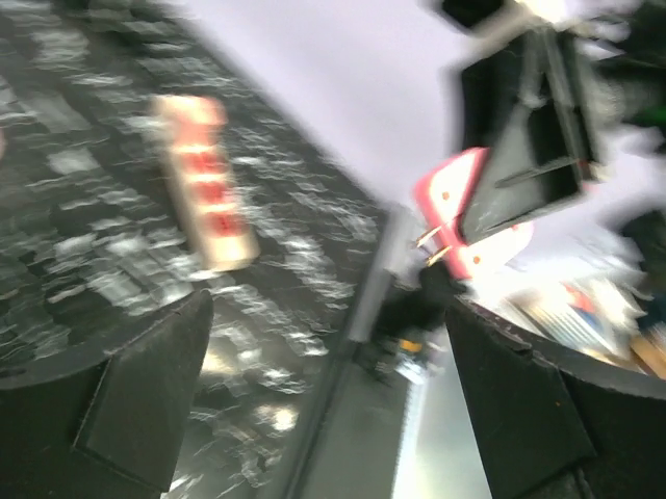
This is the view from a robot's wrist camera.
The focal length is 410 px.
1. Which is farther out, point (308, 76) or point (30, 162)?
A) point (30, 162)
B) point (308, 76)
B)
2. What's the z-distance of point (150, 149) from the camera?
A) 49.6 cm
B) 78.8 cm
A)
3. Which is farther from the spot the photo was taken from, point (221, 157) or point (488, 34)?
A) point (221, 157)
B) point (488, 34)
A)
